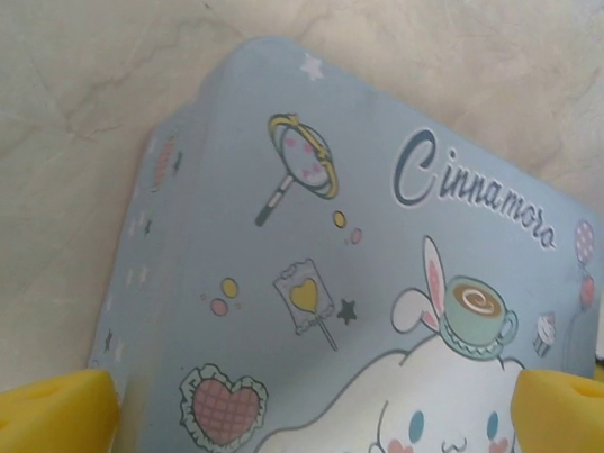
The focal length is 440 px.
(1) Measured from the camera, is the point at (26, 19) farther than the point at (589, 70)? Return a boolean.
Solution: False
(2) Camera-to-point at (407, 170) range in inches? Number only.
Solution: 4.6
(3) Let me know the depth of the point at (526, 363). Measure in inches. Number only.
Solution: 5.7
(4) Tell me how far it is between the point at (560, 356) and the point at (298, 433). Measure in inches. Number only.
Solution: 4.4
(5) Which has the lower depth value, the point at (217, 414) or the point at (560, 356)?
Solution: point at (217, 414)
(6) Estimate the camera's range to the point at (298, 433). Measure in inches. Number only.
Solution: 3.8
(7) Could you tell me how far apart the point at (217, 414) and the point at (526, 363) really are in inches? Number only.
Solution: 4.3
